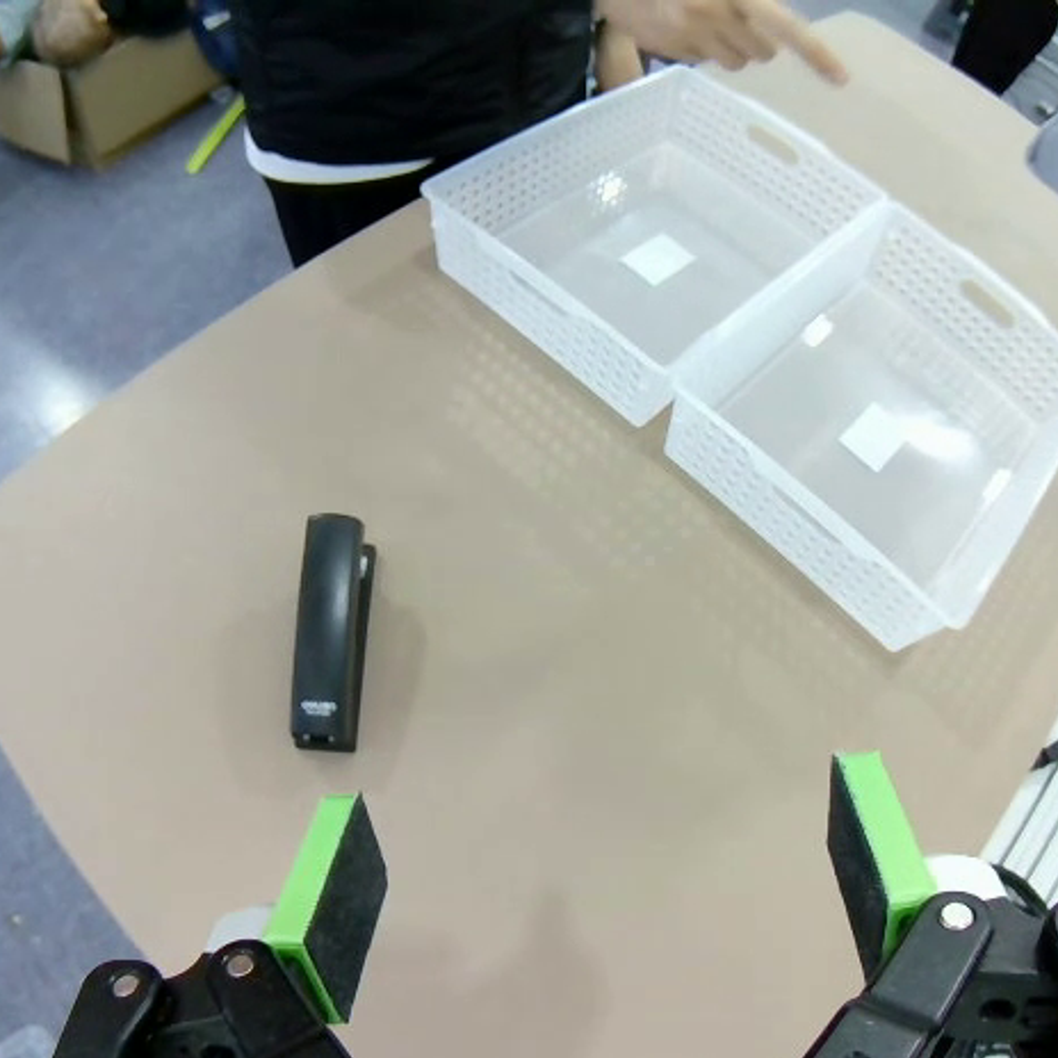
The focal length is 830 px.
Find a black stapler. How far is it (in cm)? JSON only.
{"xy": [336, 591], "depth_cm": 40.1}
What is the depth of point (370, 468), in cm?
49.4
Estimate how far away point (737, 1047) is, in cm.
37.1
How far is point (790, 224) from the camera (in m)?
0.627
